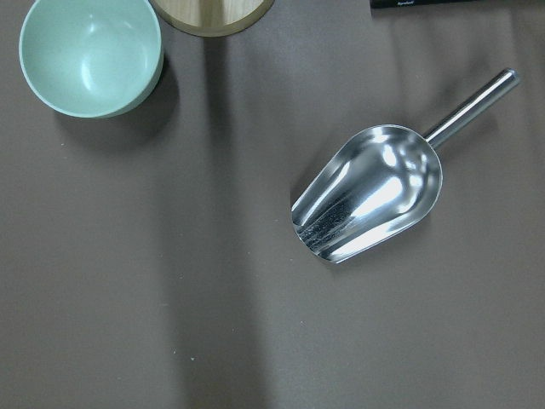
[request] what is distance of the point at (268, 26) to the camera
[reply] ~40.6 centimeters.
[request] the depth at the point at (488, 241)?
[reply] ~38.7 centimeters.
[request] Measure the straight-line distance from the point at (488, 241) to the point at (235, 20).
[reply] ~33.5 centimeters.
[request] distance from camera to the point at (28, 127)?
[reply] ~41.8 centimeters.
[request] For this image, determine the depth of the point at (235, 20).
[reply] ~39.8 centimeters.
